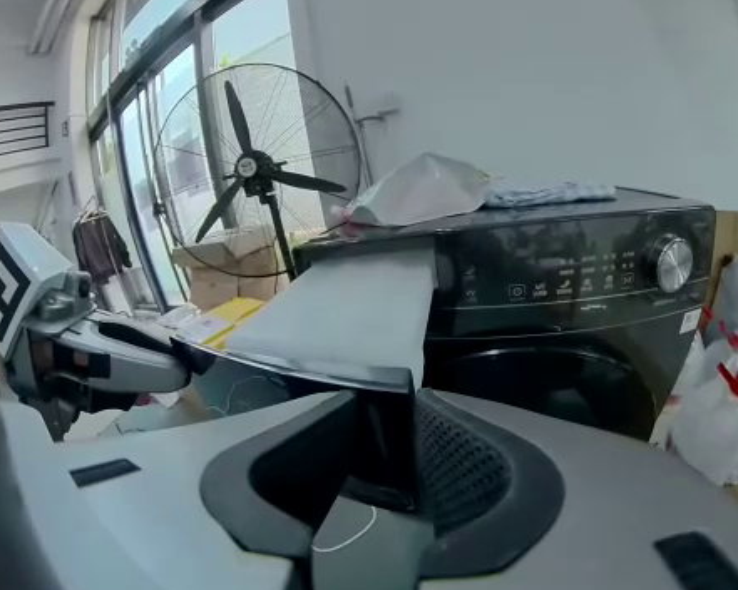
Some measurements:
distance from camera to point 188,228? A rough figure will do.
~187 cm
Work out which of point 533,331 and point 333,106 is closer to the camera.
Point 533,331
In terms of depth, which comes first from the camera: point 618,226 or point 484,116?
Point 618,226
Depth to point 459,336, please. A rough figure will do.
~30 cm
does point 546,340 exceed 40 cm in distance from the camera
No
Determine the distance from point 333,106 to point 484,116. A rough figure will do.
~55 cm
